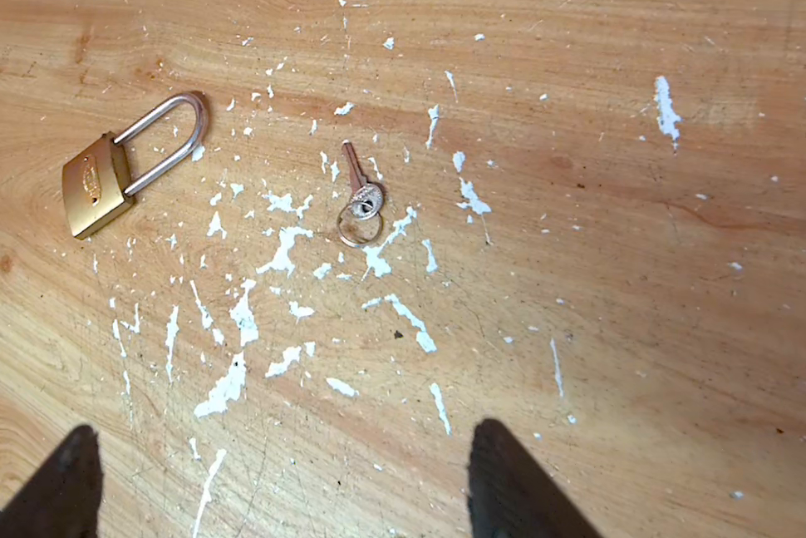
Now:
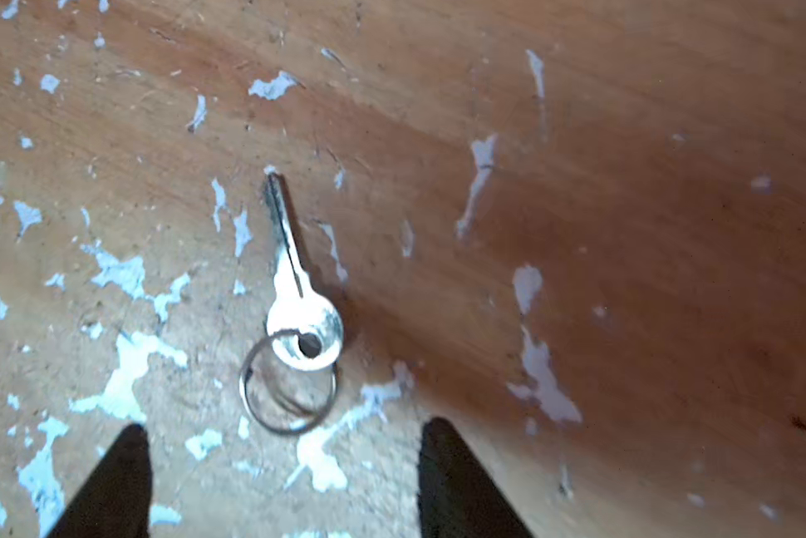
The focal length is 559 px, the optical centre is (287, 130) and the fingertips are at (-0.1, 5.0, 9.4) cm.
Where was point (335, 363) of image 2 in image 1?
[379, 213]
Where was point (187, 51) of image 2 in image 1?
[307, 104]
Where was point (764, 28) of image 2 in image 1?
[532, 42]
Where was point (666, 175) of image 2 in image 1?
[506, 103]
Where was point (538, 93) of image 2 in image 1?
[452, 85]
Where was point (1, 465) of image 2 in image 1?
[221, 311]
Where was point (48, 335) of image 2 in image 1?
[246, 240]
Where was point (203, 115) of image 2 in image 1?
[315, 127]
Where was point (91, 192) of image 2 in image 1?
[266, 171]
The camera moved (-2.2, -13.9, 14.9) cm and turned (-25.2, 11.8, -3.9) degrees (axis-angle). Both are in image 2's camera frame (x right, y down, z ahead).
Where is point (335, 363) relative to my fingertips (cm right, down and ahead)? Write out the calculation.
Same point in image 1: (379, 213)
Lens distortion: small
Without the rotation = (379, 213) rotated by (25.2, -11.8, 3.9) degrees = (265, -36)
Disparity in y = -36 - 363 = -399 px
Pixels from centre = -36 - 130 = -166 px
Depth = (focal length * move down - pixels from centre * move ahead) / disparity = (559 * (-13.9) - (-166) * 14.9) / (-399) = (-7770.1 - (-2473.4)) / (-399) = -5296.7 / (-399) = 13.3 cm
Right of the camera ≈ 1.1 cm
Down from the camera ≈ 5.2 cm
From the fingertips = (right, down, depth) - fingertips = (1.1, 5.2, 13.3) - (-0.1, 5.0, 9.4) = (1.2, 0.2, 3.9) cm
Is that point where the fingertips would close? no
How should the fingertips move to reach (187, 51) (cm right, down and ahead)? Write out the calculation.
Same point in image 1: (307, 104)
Lens distortion: small
Without the rotation = (307, 104) rotated by (25.2, -11.8, 3.9) degrees = (195, -171)
Disparity in y = -171 - 51 = -222 px
Pixels from centre = -171 - 130 = -301 px
Depth = (focal length * move down - pixels from centre * move ahead) / disparity = (559 * (-13.9) - (-301) * 14.9) / (-222) = (-7770.1 - (-4484.9)) / (-222) = -3285.2 / (-222) = 14.8 cm
Right of the camera = (x - centre x) * depth / focal length = (187 - 287) * 14.8 / 559 = -2.6 cm
Down from the camera = (y - centre y) * depth / focal length = (51 - 130) * 14.8 / 559 = -2.1 cm
From the fingertips = (right, down, depth) - fingertips = (-2.6, -2.1, 14.8) - (-0.1, 5.0, 9.4) = (-2.5, -7.1, 5.4) cm
Is that point where the fingertips would close? no
